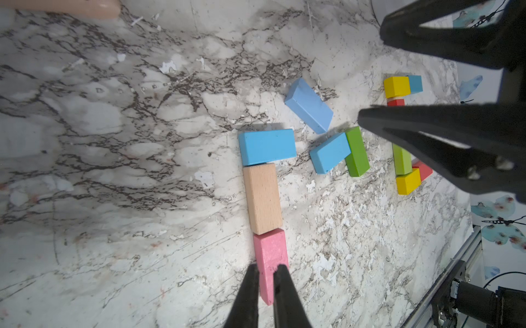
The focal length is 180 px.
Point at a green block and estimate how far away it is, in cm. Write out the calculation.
Pixel: (357, 161)
Edges: (348, 129), (361, 175)
Apparent size = sqrt((361 - 348)^2 + (175 - 129)^2) = 48 px
Actual size ≈ 6.1 cm
Depth = focal length * actual size / apparent size = 180 * 6.1 / 48 = 22.9 cm
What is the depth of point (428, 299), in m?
0.375
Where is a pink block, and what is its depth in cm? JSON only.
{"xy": [269, 243], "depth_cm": 17.6}
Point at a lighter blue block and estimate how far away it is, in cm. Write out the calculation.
Pixel: (333, 151)
Edges: (323, 142), (338, 163)
Apparent size = sqrt((338 - 323)^2 + (163 - 142)^2) = 26 px
Actual size ≈ 3.2 cm
Depth = focal length * actual size / apparent size = 180 * 3.2 / 26 = 22.2 cm
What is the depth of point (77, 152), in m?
0.121
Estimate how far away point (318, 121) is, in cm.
21.4
